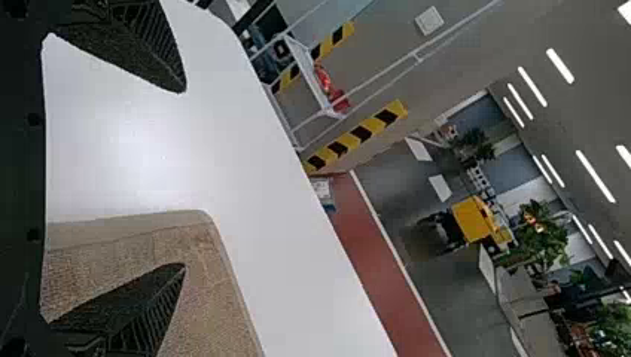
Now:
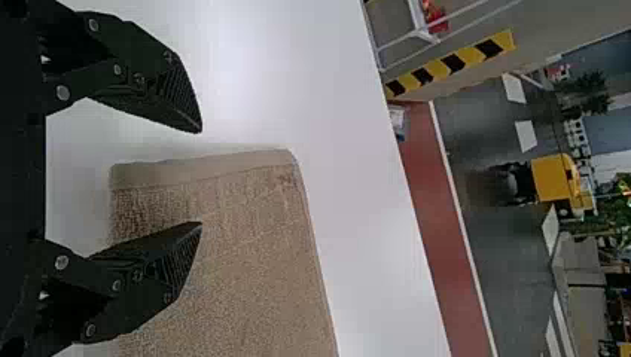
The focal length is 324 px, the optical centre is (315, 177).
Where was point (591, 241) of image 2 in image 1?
[522, 271]
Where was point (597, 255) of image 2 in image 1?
[531, 282]
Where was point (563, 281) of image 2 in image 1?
[513, 316]
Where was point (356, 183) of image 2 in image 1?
[282, 240]
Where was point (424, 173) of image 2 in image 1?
[362, 237]
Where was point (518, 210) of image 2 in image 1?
[455, 256]
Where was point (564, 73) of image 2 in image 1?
[454, 132]
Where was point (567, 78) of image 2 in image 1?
[457, 135]
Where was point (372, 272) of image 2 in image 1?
[317, 332]
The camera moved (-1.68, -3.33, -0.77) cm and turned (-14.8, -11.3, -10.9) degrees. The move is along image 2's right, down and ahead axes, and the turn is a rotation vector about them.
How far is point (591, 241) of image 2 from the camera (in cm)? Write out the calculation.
In image 1: (522, 271)
Lens distortion: small
With the camera's turn undone = (522, 271) rotated by (14.8, 11.3, 10.9) degrees = (592, 239)
Parallax in y = 239 - 241 = -2 px, too small to triangulate
Estimated depth ≈ 733.1 cm
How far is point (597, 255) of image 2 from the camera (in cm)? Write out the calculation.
In image 1: (531, 282)
Lens distortion: small
With the camera's turn undone = (531, 282) rotated by (14.8, 11.3, 10.9) degrees = (598, 252)
Parallax in y = 252 - 255 = -3 px, too small to triangulate
Estimated depth ≈ 742.1 cm
